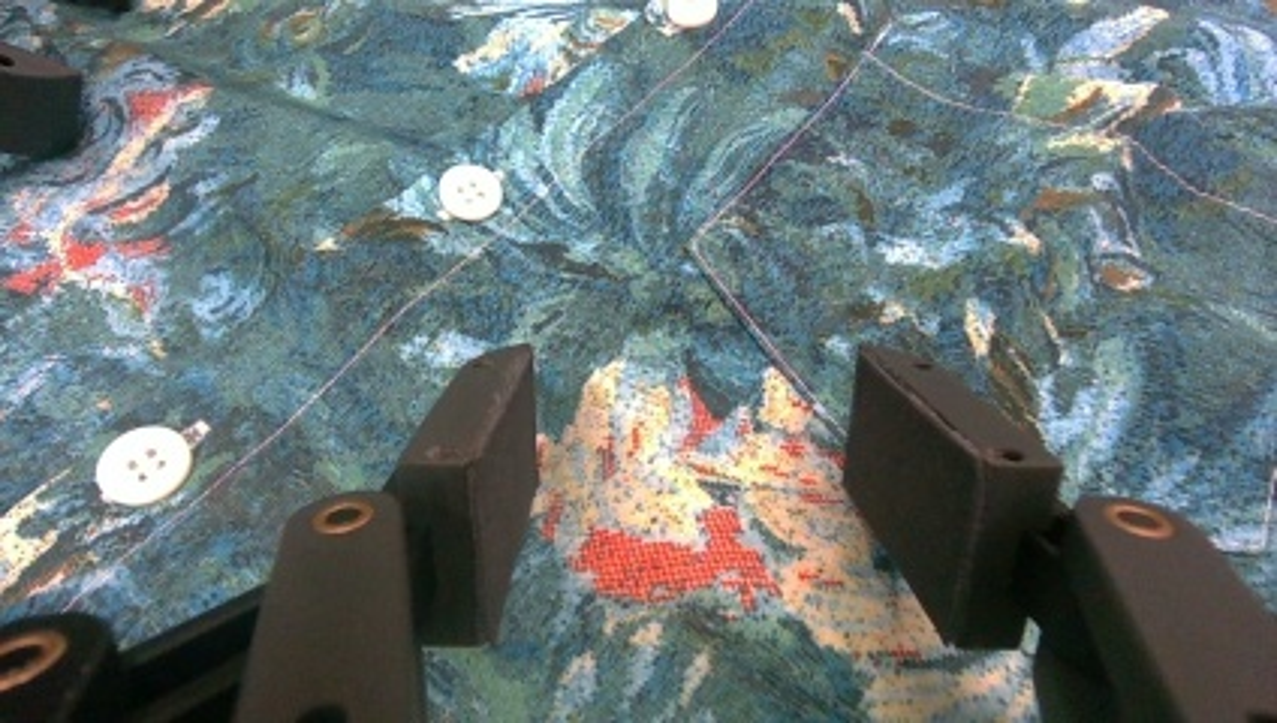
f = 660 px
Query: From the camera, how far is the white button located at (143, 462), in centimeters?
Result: 10.8 centimeters.
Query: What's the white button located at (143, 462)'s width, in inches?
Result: 0.6 inches.
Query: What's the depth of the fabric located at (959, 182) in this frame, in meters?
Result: 0.141 meters.
